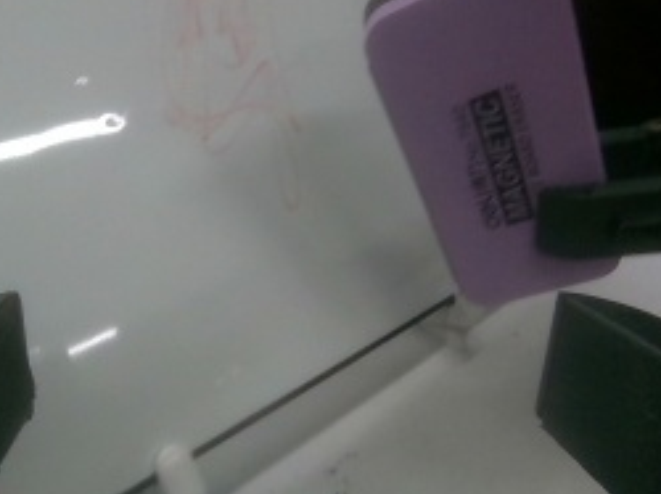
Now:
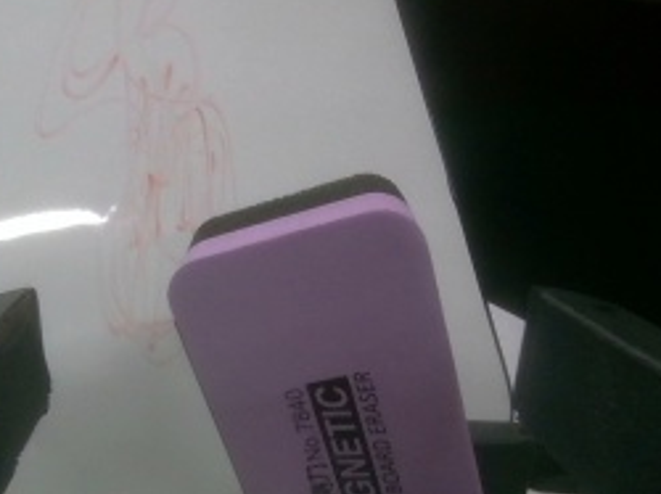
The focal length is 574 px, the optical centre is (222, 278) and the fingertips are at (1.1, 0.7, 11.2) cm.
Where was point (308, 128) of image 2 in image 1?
out of view
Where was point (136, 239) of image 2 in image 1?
[181, 40]
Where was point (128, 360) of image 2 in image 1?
[186, 147]
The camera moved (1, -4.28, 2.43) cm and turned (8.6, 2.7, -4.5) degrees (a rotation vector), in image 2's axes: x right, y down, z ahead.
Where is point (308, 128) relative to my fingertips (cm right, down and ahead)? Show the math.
Match in image 1: out of view, so can't triangulate
Depth ≈ 26.4 cm
Right of the camera = (x − centre x) × depth / focal length = (308 − 222) × 26.4 / 574 = 4.0 cm
Down from the camera = (y − centre y) × depth / focal length = (128 − 278) × 26.4 / 574 = -6.9 cm
Offset = (right, down, depth) − fingertips = (4.0, -6.9, 26.4) − (1.1, 0.7, 11.2) = (2.9, -7.6, 15.2) cm
Between the fingers? no
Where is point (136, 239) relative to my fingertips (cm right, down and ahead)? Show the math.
Match in image 1: (181, 40)
Lens distortion: small
Corrected for the turn = (181, 40) rotated by (-8.6, -2.7, 4.5) degrees = (171, 132)
Shift in y = 132 − 239 = -107 px
Pixels from centre = 132 − 278 = -146 px
Depth = (focal length × move down − pixels from centre × move ahead) / shift = (574 × (-4.28) − (-146) × 2.43) / (-107) = (-2456.72 − (-354.78)) / (-107) = -2101.94 / (-107) = 19.6 cm
Right of the camera = (x − centre x) × depth / focal length = (136 − 222) × 19.6 / 574 = -2.9 cm
Down from the camera = (y − centre y) × depth / focal length = (239 − 278) × 19.6 / 574 = -1.3 cm
Offset = (right, down, depth) − fingertips = (-2.9, -1.3, 19.6) − (1.1, 0.7, 11.2) = (-4.0, -2.0, 8.4) cm
Between the fingers? no
